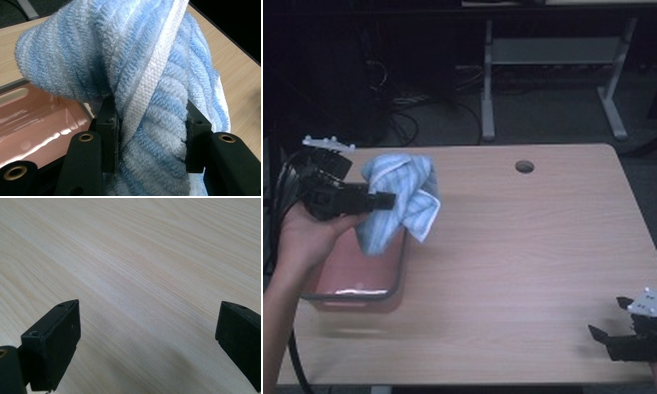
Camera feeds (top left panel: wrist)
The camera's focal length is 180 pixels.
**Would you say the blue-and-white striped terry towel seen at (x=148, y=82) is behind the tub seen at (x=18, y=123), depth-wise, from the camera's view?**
no

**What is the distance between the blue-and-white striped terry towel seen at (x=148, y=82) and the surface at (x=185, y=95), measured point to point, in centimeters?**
1.7 centimeters

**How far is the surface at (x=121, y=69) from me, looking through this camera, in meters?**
0.078 meters

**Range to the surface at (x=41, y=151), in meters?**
0.295 meters

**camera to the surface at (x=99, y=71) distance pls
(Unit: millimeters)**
95 millimeters

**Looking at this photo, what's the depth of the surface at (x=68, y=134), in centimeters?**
31.7 centimeters

